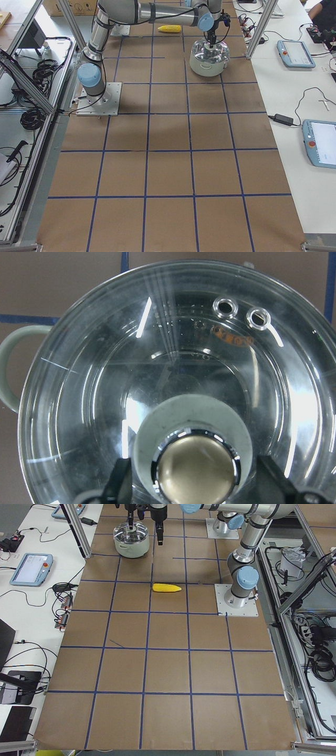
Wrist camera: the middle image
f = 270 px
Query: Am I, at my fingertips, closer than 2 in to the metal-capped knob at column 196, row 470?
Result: yes
